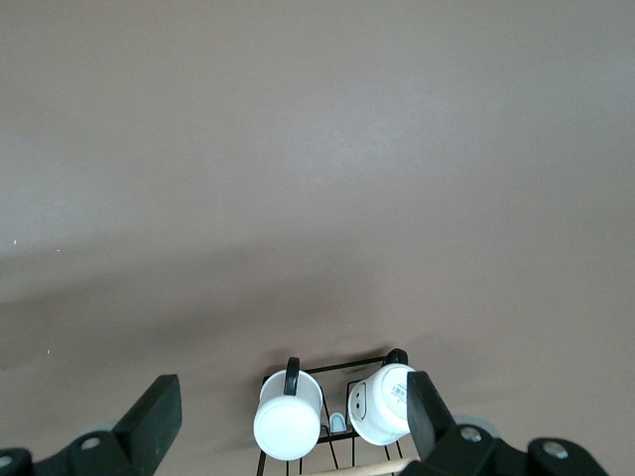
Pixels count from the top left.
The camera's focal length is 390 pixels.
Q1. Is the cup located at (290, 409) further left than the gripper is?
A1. Yes.

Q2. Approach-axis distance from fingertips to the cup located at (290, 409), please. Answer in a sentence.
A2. Only counting the approach direction, the cup located at (290, 409) is forward of the fingertip plane by 31 centimeters.

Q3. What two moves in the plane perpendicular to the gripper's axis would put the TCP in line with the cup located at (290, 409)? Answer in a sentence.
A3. It's 2 centimeters to the left and 20 centimeters down in the gripper's frame.

